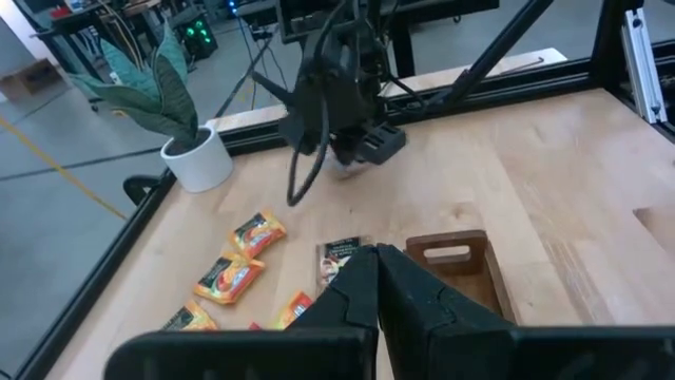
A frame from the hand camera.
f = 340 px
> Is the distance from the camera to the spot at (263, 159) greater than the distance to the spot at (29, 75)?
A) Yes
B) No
B)
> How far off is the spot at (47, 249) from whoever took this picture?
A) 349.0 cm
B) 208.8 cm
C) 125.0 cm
B)
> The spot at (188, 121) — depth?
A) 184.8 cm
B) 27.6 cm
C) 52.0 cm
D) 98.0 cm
C)
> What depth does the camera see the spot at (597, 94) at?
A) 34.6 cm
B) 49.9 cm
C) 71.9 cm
B)
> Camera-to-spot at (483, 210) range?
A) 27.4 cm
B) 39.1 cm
B)
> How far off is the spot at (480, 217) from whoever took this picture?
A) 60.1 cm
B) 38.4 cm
B)
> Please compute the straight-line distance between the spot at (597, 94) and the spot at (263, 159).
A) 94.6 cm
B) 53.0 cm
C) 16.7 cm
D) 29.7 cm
B)
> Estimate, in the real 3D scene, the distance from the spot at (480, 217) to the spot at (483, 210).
1.2 cm
